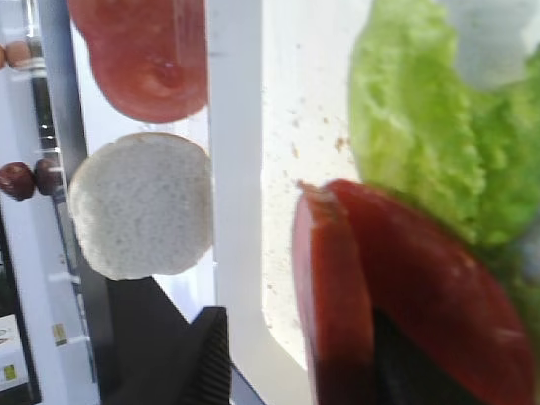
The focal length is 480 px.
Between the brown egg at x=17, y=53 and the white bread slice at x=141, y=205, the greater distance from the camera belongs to the brown egg.
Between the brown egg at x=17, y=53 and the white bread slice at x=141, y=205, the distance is 45.9 inches.
